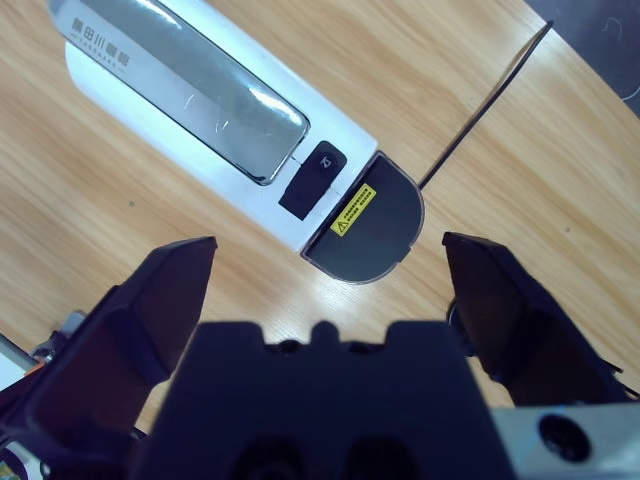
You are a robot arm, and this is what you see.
Please verify whether the lens is less than 23 cm from the spot at pixel (85, 177).
Answer:
No.
Work out how far the spot at pixel (19, 202) is from the camera's viewpoint. (Unit: cm) Leave out the unit.
Answer:
38.4
camera to the spot at pixel (332, 68) distance pls
(Unit: cm) Leave out the unit.
Answer:
37.5
Where along the depth axis is the spot at pixel (123, 231), counting from the camera (cm)? Leave out the unit.
Answer:
39.6
Does the gap between the lens and the spot at pixel (33, 221) exceed 16 cm?
Answer:
Yes.
Range to the spot at pixel (585, 248) (cm)? Leave out the unit.
Answer:
42.2
Estimate the camera's range to the spot at pixel (217, 226). (Unit: cm) Leave out the unit.
Answer:
40.0
